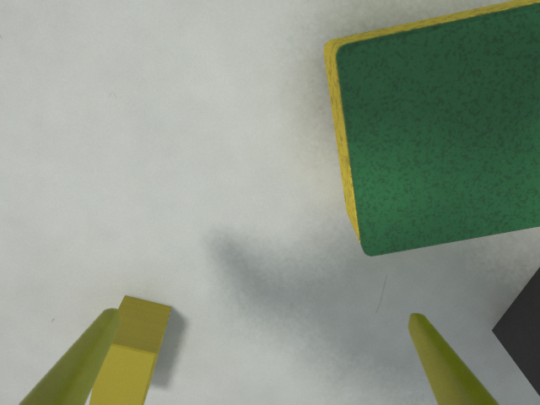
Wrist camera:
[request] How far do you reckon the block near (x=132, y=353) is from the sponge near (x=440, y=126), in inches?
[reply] 5.8 inches
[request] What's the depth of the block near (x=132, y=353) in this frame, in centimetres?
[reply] 17.7 centimetres
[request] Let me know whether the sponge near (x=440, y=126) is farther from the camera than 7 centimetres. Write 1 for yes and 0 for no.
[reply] 1
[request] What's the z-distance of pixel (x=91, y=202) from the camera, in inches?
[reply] 7.3 inches
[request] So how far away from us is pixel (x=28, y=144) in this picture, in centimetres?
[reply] 17.5 centimetres
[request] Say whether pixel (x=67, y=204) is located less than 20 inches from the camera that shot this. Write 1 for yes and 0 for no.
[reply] 1
